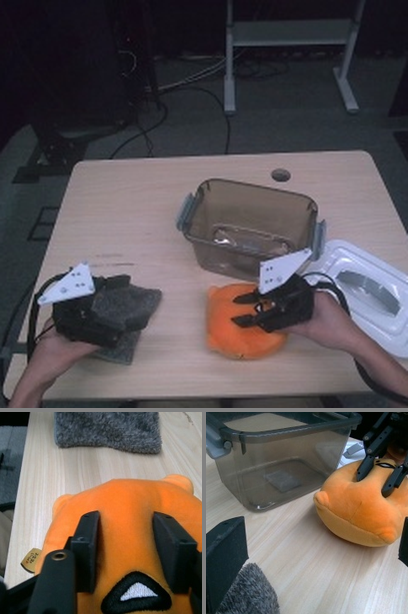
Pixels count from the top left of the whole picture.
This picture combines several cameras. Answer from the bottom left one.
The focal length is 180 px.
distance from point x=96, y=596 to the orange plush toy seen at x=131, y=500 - 62 millimeters
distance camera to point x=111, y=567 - 85 millimeters
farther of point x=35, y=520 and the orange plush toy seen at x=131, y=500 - point x=35, y=520
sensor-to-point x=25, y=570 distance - 176 millimeters
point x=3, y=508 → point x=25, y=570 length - 332 millimeters
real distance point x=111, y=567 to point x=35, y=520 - 145 millimeters
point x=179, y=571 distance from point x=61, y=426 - 251 millimeters
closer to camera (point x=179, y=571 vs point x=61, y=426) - point x=179, y=571
